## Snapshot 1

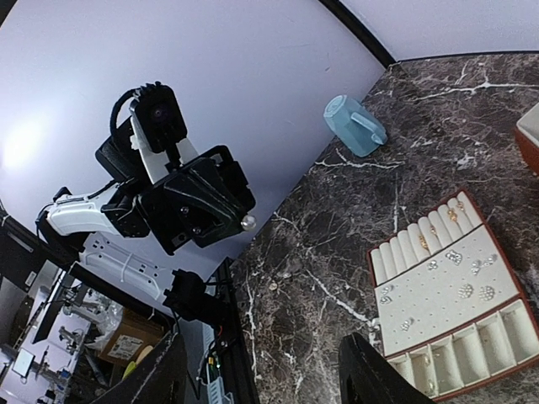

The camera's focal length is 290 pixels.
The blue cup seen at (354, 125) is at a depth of 49.5 centimetres.
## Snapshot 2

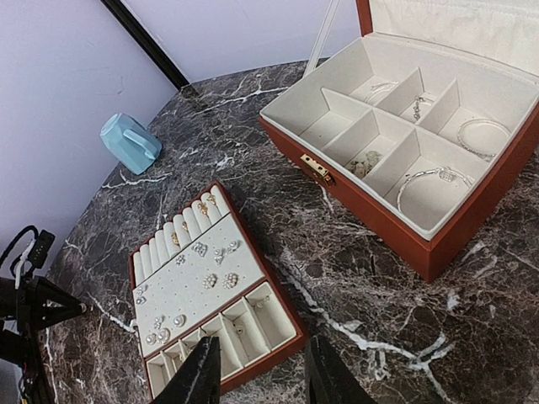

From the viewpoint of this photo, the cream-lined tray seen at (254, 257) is 24.5 centimetres away.
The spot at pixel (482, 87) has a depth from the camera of 19.6 centimetres.
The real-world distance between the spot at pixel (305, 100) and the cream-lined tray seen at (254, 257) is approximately 18.7 centimetres.
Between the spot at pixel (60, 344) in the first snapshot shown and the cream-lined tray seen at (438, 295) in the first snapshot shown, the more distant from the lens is the spot at pixel (60, 344) in the first snapshot shown.
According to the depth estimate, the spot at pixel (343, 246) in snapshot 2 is 23.3 centimetres from the camera.
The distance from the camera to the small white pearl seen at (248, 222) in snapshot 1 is 19.0 centimetres.
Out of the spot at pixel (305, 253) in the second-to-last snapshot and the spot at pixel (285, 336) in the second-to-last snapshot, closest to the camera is the spot at pixel (285, 336) in the second-to-last snapshot.
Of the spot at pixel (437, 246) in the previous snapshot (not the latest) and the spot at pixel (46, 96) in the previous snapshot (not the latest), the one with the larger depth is the spot at pixel (46, 96) in the previous snapshot (not the latest).
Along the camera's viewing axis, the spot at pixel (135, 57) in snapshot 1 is 57.8 centimetres out.
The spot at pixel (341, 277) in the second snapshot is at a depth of 21.9 centimetres.
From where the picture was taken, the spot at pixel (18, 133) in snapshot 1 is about 55.3 centimetres away.
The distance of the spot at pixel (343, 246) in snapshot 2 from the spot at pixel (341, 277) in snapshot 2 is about 2.7 centimetres.
